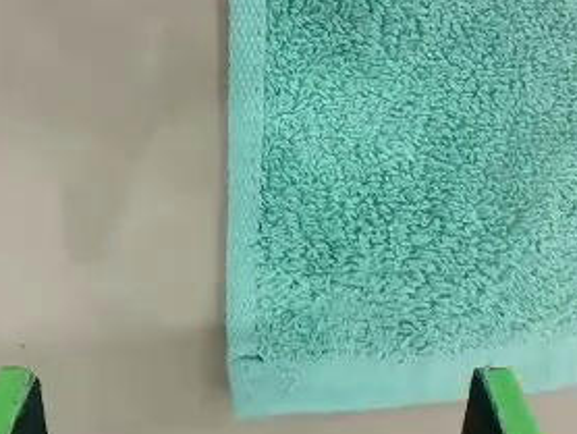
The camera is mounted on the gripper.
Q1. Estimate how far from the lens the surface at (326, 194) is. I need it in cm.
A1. 16.7 centimeters

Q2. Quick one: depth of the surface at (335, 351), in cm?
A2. 18.6 centimeters

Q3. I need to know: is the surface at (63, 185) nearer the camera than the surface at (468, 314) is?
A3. yes

